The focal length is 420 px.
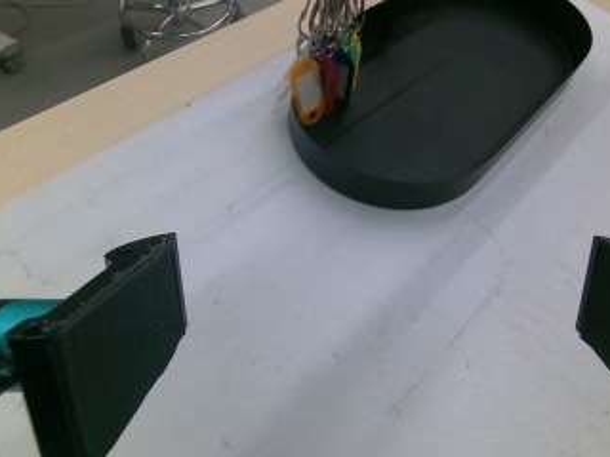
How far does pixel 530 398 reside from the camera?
20.4cm

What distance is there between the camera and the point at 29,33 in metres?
1.323

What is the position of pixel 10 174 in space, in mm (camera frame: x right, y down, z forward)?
(-194, -36, 289)

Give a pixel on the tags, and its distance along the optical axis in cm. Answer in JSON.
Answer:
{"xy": [315, 77], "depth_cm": 26.8}

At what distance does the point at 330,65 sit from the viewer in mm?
265

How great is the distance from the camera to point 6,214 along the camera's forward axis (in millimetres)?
259

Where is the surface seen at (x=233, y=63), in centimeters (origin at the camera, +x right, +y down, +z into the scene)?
(-6.1, -14.2, 36.2)

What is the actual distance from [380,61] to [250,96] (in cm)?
11.2

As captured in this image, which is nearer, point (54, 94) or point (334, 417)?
point (334, 417)

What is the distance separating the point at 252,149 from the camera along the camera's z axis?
28.8cm

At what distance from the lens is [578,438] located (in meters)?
0.194

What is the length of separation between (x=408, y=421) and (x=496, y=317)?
7.8 cm

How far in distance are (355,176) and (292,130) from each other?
0.061 meters

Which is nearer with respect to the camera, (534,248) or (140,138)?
(534,248)

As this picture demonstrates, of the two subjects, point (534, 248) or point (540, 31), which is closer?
point (534, 248)

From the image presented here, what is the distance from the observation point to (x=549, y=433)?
0.642ft

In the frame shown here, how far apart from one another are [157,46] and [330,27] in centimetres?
114.8

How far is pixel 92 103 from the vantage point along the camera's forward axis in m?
0.333
